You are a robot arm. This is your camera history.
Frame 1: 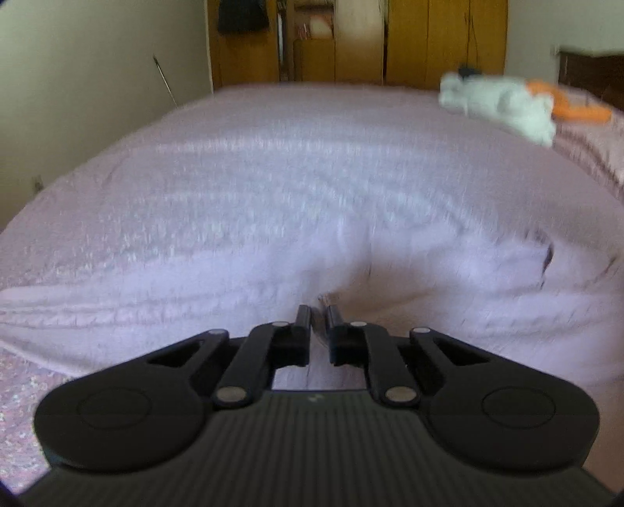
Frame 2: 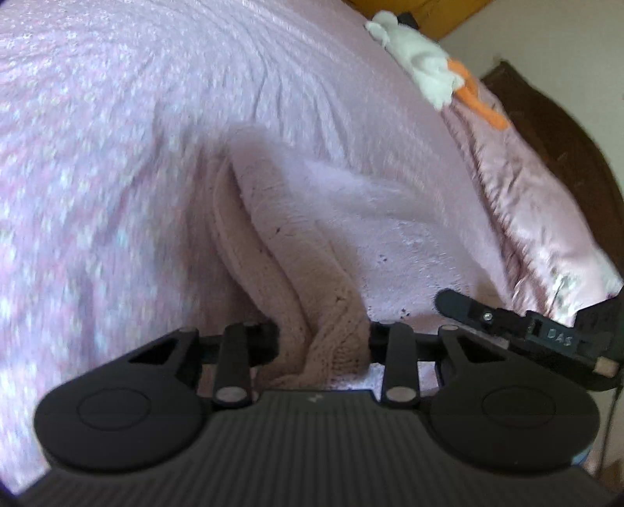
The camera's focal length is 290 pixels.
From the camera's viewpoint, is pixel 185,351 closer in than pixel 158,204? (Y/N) Y
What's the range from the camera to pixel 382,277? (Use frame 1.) I'd say 22.5 centimeters.
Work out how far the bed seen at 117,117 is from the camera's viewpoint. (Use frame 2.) 17.1 centimeters or so.
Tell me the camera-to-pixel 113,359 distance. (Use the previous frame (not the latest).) Roughly 15.4 centimeters from the viewpoint.
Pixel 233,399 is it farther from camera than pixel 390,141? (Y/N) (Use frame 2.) N
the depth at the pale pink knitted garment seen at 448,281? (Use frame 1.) It's roughly 22.1 centimeters from the lens.
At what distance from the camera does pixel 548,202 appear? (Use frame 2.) It's roughly 90.1 centimeters from the lens.
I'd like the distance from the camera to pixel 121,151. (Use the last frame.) The depth is 16.7 centimeters.
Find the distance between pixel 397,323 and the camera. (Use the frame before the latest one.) 18.8 centimeters or so.
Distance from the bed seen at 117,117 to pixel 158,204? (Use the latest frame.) About 8.7 centimeters apart.
